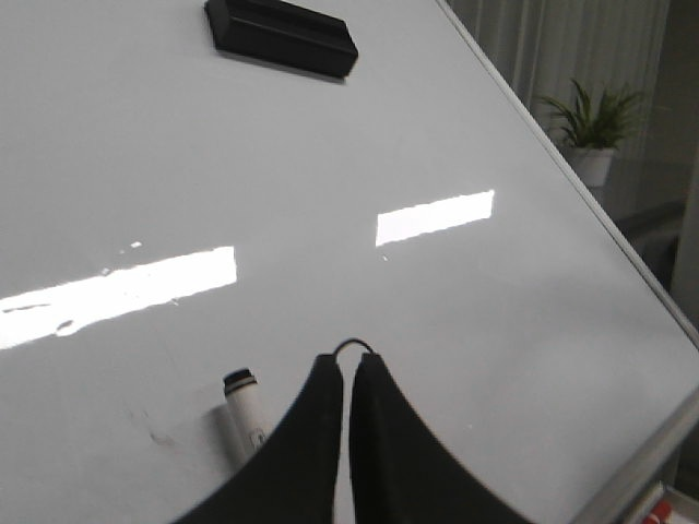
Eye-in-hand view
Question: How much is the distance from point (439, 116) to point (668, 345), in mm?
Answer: ~314mm

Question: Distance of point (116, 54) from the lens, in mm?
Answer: ~332mm

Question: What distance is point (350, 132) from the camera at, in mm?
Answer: ~432mm

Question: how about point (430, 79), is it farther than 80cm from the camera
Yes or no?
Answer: no

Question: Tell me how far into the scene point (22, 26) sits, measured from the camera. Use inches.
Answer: ~11.9in

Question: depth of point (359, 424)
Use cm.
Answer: ~9.7cm

